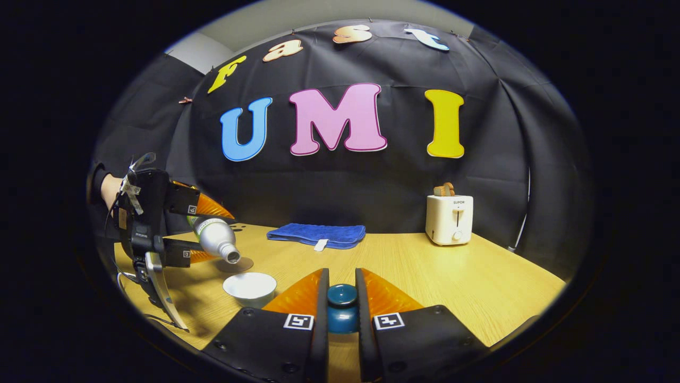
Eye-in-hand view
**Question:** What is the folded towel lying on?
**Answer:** The folded towel is lying on the wooden table.

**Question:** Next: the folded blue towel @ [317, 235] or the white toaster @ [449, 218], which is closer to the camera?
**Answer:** the white toaster

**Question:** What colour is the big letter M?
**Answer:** The big letter M is pink.

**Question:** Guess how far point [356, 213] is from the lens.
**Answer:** approx. 66.1 centimeters

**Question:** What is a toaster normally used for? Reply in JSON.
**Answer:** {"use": "toasting bread"}

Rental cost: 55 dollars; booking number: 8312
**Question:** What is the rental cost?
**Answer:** The rental cost is 55 dollars.

